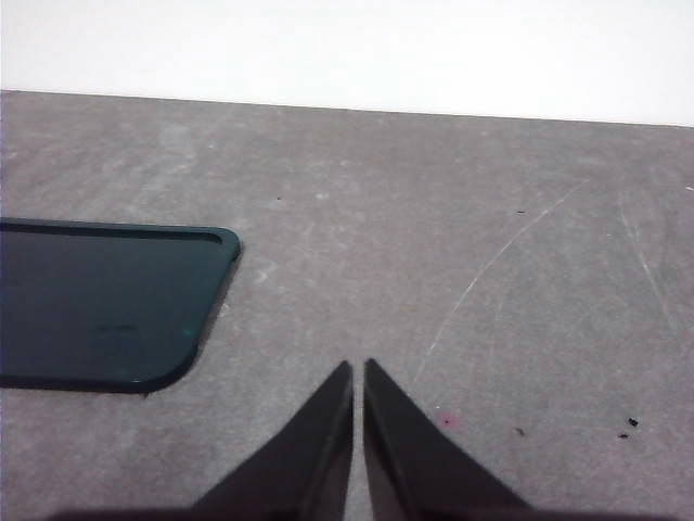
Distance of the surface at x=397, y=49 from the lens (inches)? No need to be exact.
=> 25 inches
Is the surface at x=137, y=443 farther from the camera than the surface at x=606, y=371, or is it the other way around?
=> the surface at x=606, y=371
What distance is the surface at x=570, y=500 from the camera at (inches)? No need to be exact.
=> 9 inches
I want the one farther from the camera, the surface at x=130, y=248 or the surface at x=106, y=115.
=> the surface at x=106, y=115
